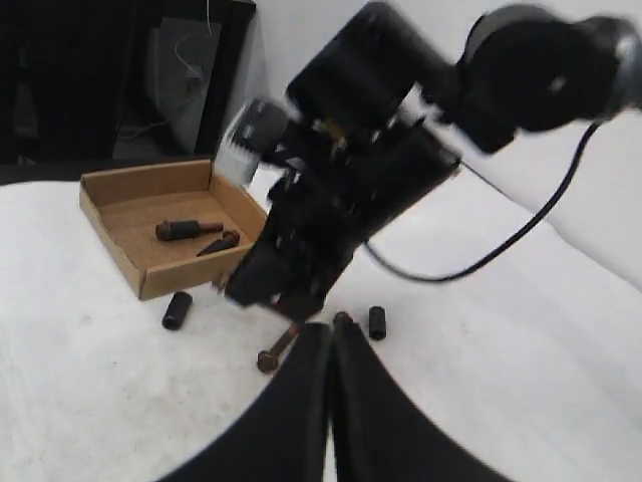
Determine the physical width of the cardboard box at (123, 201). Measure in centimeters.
16.6 cm
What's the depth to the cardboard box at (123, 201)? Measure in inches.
21.6 in
